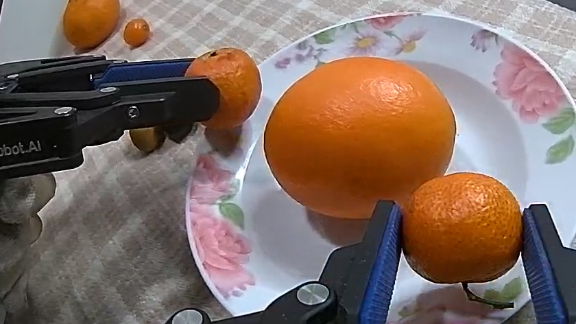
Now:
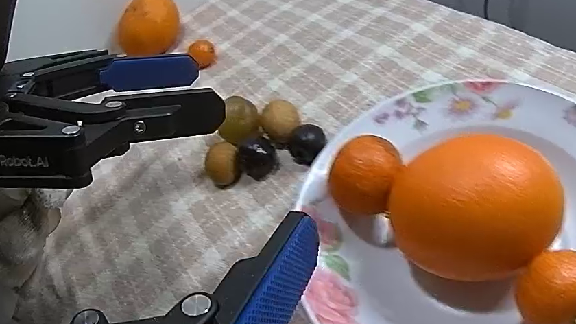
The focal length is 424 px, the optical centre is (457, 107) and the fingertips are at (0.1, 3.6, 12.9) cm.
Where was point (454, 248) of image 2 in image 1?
[329, 181]
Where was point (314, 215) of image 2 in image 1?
[211, 164]
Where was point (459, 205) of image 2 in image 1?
[327, 131]
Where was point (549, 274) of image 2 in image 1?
[430, 205]
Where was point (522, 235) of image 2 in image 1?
[404, 162]
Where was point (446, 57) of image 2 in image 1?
[363, 3]
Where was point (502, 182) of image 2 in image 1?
[377, 106]
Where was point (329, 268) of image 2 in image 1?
[222, 215]
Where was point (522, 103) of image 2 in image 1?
[427, 33]
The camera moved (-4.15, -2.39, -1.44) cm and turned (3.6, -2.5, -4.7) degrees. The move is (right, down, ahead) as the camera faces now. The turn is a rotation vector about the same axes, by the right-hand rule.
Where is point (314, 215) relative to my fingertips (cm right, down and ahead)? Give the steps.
In image 1: (211, 164)
Lens distortion: too large to triangulate
Depth ≈ 19.3 cm
Right of the camera ≈ -7.0 cm
Down from the camera ≈ 5.3 cm
From the fingertips = (right, down, depth) - fingertips = (-7.0, 5.3, 19.3) - (0.1, 3.6, 12.9) = (-7.1, 1.7, 6.4) cm
Between the fingers? no
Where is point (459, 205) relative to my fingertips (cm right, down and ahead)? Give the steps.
In image 1: (327, 131)
Lens distortion: small
Without the rotation = (327, 131) rotated by (-3.6, 2.5, 4.7) degrees = (344, 147)
Shift in x = 344 - 459 = -115 px
Pixels from centre = 344 - 457 = -113 px
Depth = (focal length · move right - pixels from centre · move ahead) / shift = (424 · (-4.15) - (-113) · (-1.44)) / (-115) = (-1759.6 - 162.72) / (-115) = -1922.32 / (-115) = 16.7 cm
Right of the camera = (x - centre x) · depth / focal length = (459 - 457) · 16.7 / 424 = 0.1 cm
Down from the camera = (y - centre y) · depth / focal length = (205 - 107) · 16.7 / 424 = 3.9 cm
From the fingertips = (right, down, depth) - fingertips = (0.1, 3.9, 16.7) - (0.1, 3.6, 12.9) = (0.0, 0.3, 3.8) cm
Between the fingers? no
